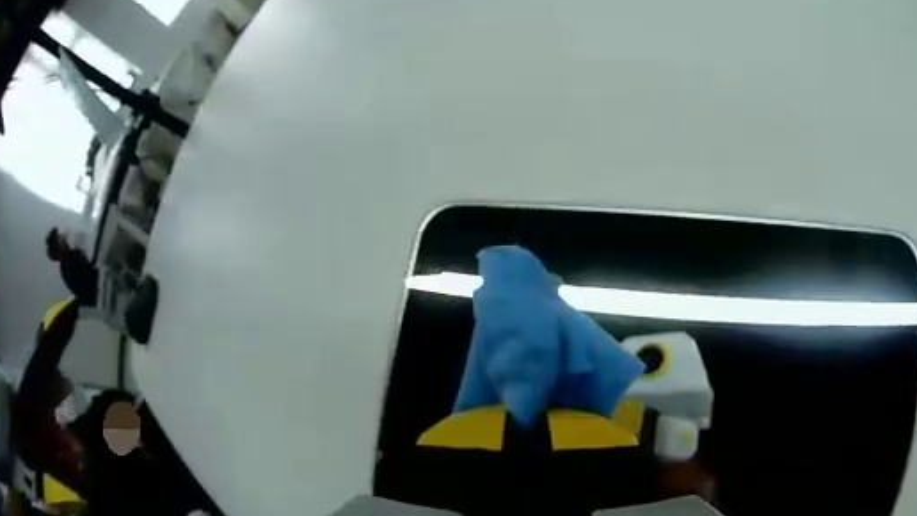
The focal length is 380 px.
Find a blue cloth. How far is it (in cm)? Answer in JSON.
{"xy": [541, 356], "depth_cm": 10.3}
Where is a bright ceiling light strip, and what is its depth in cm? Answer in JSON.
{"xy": [599, 301], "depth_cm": 13.5}
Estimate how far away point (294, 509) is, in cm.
15.7
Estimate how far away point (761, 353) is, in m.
0.106
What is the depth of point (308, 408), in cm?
17.3
